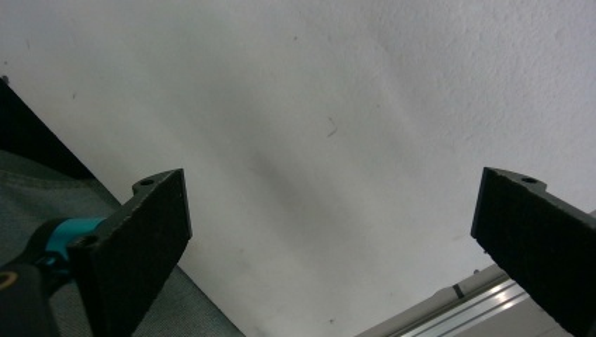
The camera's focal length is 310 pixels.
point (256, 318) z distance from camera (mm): 152
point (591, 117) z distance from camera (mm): 131
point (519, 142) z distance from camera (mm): 132
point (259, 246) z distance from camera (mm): 141
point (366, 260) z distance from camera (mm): 145
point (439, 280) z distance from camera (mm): 150
